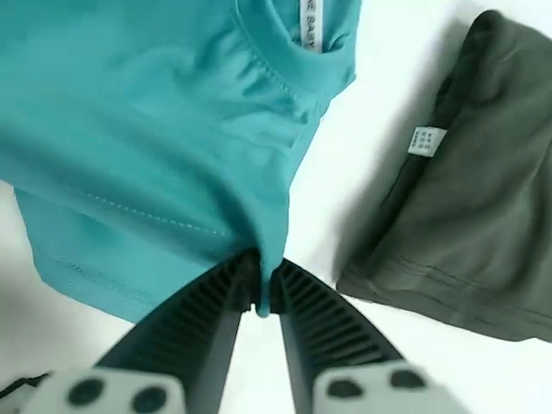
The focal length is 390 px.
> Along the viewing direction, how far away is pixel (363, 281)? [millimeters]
215 mm
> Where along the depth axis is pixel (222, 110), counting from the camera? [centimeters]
19.0 cm
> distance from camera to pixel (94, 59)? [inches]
7.1 in
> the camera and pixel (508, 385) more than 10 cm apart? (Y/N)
Y
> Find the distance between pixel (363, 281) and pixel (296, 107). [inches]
4.0 in
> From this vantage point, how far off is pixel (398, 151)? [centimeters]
22.3 cm
